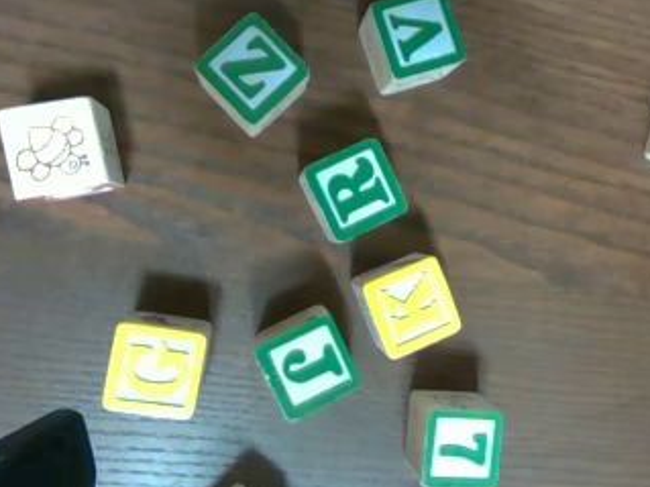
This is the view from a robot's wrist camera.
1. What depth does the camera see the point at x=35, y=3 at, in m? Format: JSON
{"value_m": 0.257}
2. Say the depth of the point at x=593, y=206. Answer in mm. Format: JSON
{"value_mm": 280}
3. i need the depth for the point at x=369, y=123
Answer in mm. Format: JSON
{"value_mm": 270}
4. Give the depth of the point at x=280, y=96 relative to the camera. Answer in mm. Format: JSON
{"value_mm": 237}
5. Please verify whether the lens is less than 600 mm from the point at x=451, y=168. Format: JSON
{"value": true}
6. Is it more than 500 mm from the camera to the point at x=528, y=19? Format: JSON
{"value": false}
